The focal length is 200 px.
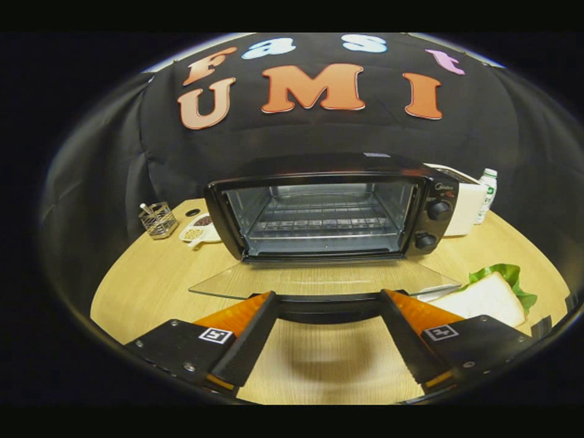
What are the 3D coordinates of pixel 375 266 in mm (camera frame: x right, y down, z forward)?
(155, 103, 343)

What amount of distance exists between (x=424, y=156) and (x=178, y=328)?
2.762 ft

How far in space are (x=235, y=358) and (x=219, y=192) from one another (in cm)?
27.5

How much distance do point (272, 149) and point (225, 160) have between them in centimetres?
21.5

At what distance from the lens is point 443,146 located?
0.559 m

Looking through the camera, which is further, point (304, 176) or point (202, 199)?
point (202, 199)

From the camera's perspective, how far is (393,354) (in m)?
0.179

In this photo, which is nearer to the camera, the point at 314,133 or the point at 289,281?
the point at 289,281

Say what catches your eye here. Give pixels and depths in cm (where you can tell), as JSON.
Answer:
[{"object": "small white dish", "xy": [200, 230], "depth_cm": 53.0}, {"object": "toaster oven", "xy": [329, 212]}, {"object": "white box-like appliance", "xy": [465, 207], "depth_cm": 30.8}, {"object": "wire basket", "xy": [157, 219]}, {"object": "sandwich", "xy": [486, 298]}, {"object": "dark handle", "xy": [329, 306]}]

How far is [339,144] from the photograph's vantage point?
0.653 m

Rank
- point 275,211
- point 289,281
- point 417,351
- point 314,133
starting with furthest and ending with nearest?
point 314,133 > point 275,211 > point 289,281 > point 417,351

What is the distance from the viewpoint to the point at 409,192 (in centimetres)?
26.4

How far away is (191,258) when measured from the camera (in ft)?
1.434

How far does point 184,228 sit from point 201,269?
256 millimetres

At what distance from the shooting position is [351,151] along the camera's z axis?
658 mm

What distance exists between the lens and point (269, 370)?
0.623ft

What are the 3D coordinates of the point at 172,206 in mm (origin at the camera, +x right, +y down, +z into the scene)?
(-675, -85, 969)

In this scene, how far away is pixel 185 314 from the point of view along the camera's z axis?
0.286 meters
